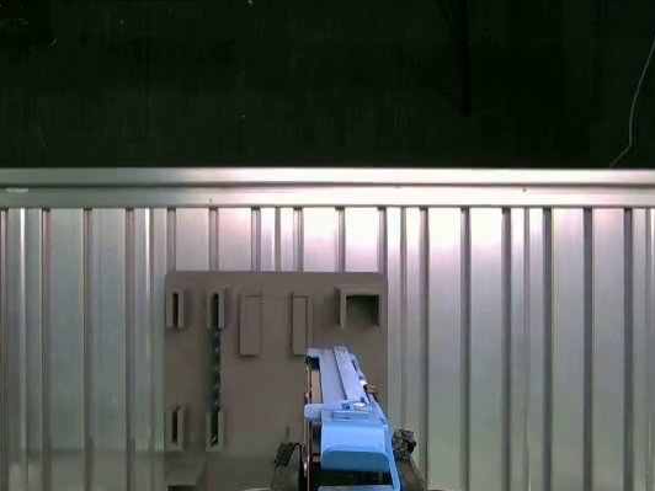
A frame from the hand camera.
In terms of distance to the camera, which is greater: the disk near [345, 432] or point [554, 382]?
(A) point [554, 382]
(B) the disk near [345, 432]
A
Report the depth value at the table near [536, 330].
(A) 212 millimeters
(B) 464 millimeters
B
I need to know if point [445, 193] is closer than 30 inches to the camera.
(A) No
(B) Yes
B
